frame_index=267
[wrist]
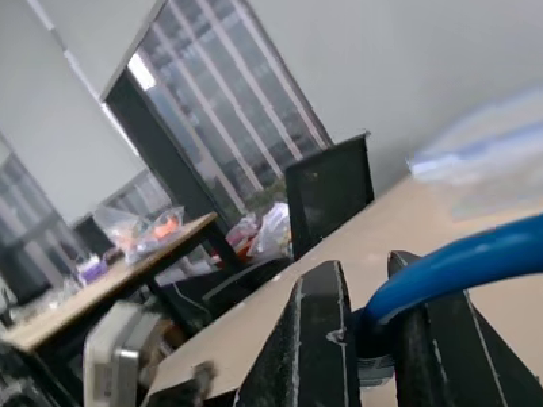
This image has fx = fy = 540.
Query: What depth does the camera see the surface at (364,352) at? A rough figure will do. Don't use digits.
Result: Eight centimetres
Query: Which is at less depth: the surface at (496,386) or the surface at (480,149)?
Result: The surface at (496,386)
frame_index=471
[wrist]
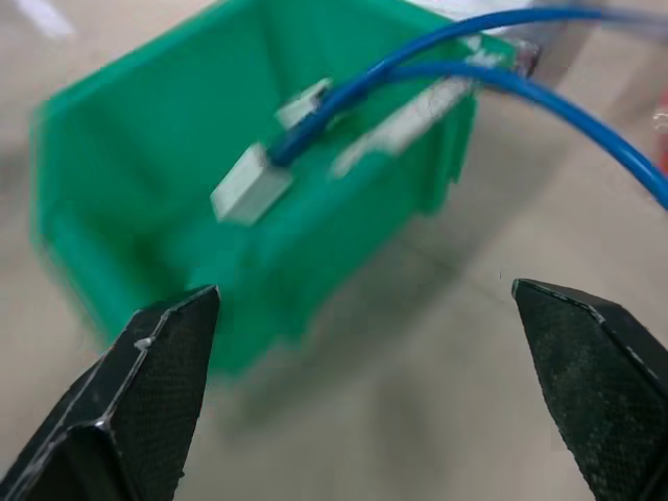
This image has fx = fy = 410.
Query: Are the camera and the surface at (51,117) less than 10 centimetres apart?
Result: No
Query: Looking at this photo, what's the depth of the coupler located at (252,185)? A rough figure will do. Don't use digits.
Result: Seventeen centimetres
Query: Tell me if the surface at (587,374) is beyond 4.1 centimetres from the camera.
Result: Yes
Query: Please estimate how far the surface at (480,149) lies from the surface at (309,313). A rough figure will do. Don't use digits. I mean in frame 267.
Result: Forty centimetres
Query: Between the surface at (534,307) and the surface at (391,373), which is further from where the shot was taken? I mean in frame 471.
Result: The surface at (391,373)
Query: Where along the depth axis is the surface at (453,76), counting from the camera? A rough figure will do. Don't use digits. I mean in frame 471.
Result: Thirteen centimetres
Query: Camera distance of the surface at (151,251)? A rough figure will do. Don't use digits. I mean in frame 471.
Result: Twenty-one centimetres
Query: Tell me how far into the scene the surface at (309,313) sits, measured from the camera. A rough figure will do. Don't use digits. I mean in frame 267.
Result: Seven centimetres
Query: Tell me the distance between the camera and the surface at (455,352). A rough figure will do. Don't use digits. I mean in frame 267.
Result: Six centimetres
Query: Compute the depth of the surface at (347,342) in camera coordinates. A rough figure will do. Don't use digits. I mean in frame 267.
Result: Seven centimetres
